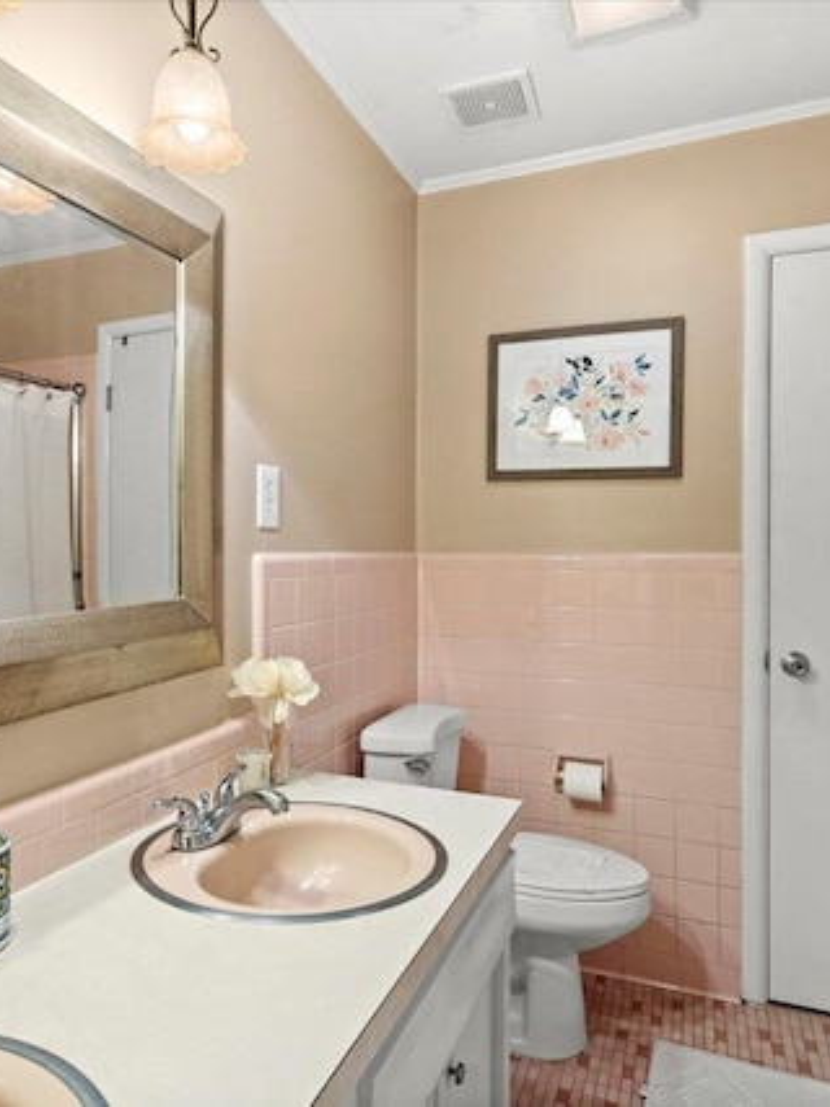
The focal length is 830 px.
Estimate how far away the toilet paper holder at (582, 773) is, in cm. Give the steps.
Edge pixels: (555, 771), (609, 777)
Actual span ≈ 15.8 cm
Apparent span = √((609 − 555)² + (777 − 771)²) = 54 px
Depth = focal length × actual span ÷ apparent span = 830 × 15.8 ÷ 54 = 242.9 cm
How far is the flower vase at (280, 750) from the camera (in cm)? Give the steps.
Edge pixels: (278, 722), (280, 785)
Actual span ≈ 11.8 cm
Apparent span = √((280 − 278)² + (785 − 722)²) = 63 px
Depth = focal length × actual span ÷ apparent span = 830 × 11.8 ÷ 63 = 155.5 cm
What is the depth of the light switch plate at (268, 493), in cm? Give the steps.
Edge pixels: (268, 464), (267, 530)
Actual span ≈ 13.7 cm
Apparent span = √((268 − 267)² + (530 − 464)²) = 66 px
Depth = focal length × actual span ÷ apparent span = 830 × 13.7 ÷ 66 = 172.3 cm
